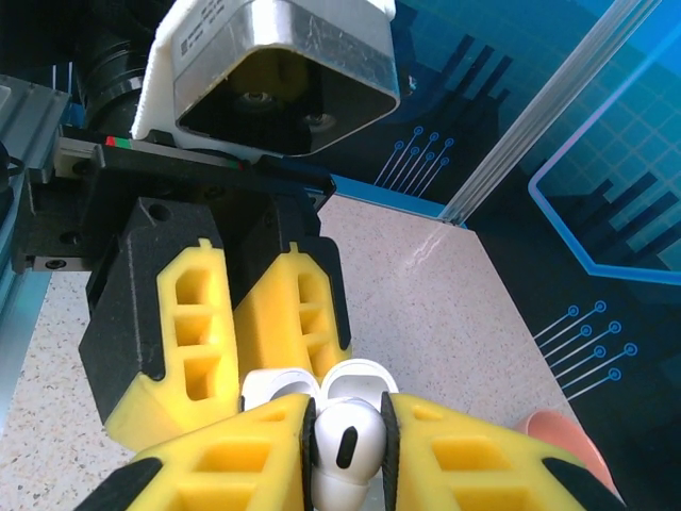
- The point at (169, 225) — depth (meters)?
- About 0.111 m from the camera.
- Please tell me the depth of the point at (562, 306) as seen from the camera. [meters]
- I'd estimate 0.688 m.
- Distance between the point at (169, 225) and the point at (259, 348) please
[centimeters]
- Just about 5.2 cm.
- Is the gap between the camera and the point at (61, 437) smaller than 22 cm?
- No.
